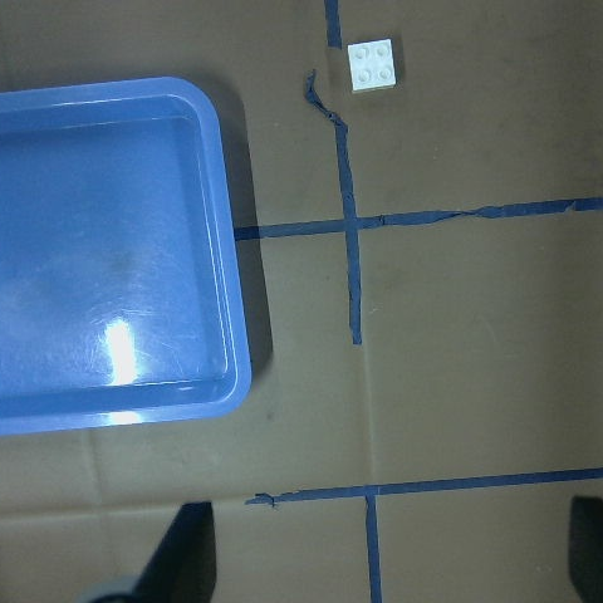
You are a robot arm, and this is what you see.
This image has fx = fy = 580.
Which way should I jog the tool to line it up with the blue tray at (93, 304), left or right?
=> left
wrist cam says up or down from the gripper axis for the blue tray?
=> up
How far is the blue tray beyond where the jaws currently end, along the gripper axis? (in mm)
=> 327
